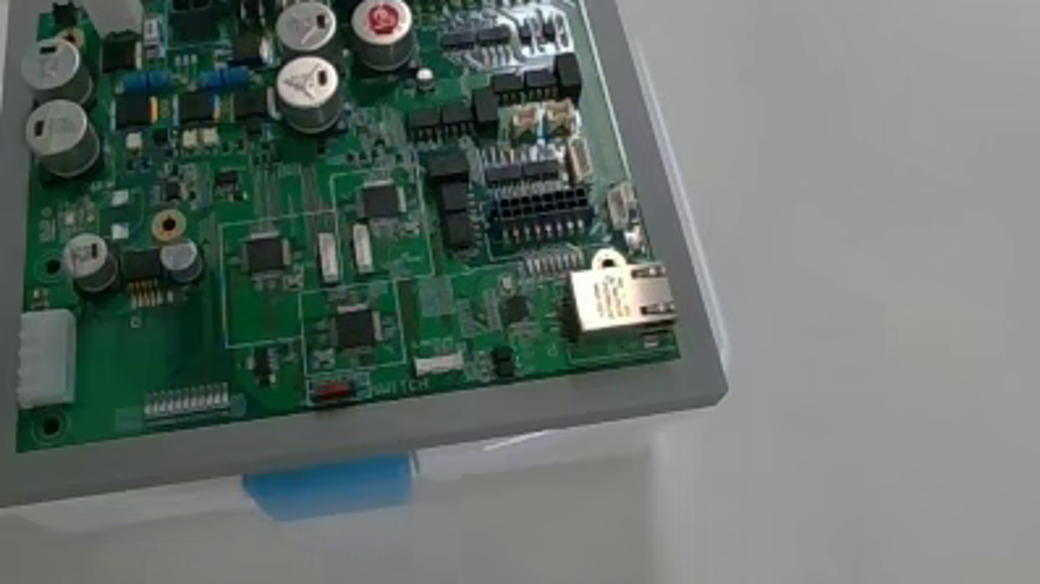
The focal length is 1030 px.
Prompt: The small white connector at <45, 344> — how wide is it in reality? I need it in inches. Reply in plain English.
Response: The small white connector at <45, 344> measures 0.6 inches across.

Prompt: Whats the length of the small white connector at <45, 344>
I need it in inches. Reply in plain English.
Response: Measured end to end, the small white connector at <45, 344> is approximately 1.0 inches.

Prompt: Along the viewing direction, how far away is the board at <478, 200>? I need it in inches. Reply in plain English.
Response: The board at <478, 200> appears at a camera distance of 11.5 inches.

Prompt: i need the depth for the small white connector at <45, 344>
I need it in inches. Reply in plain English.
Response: The distance between the lens and the small white connector at <45, 344> is 10.6 inches.

